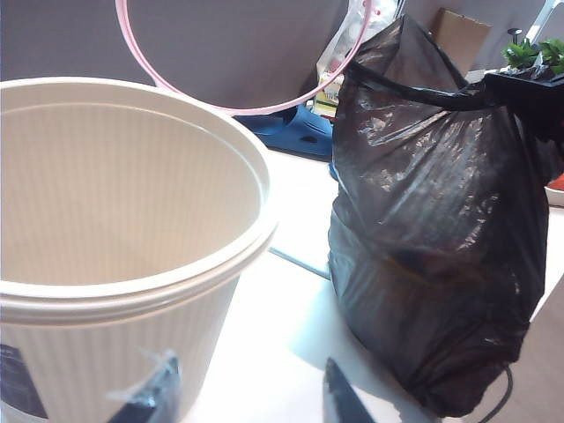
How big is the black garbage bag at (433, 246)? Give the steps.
Real size ≈ 37.0 cm
Edges: (412, 393), (458, 72)
Size in the image = √((458 − 412)² + (393 − 72)²) = 324 px
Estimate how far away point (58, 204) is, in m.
0.369
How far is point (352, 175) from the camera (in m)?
0.437
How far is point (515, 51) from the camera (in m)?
1.356
